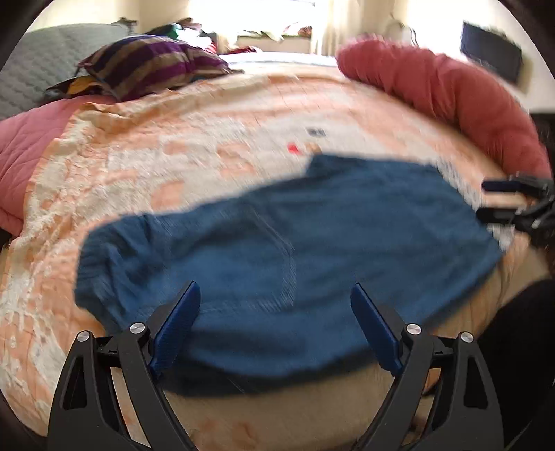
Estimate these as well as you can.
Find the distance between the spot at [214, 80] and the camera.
about 23.9 inches

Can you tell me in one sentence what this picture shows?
A dark blue piece of fabric is spread across a bed with a patterned orange and white cover, with pillows and a red bundle around it and black gripper parts at the edges of the view.

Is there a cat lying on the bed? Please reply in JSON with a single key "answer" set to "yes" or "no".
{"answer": "no"}

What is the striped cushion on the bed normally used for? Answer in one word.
Resting

